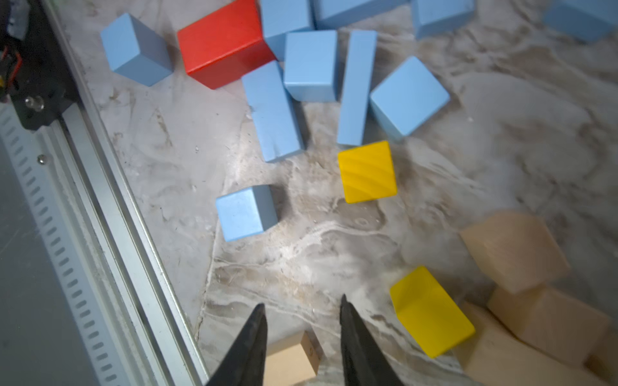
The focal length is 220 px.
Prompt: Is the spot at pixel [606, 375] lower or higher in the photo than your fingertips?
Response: Lower

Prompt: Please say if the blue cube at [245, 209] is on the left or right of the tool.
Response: left

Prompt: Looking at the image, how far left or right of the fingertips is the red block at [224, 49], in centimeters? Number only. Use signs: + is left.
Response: 5.4

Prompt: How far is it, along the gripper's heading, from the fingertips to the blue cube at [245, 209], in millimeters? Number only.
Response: 61

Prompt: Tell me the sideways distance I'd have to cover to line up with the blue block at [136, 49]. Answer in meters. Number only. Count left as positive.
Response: 0.123

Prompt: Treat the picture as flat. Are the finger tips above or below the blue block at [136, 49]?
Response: Below

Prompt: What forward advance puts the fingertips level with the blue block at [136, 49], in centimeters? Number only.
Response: 11.9

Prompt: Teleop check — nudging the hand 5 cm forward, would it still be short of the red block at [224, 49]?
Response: Yes

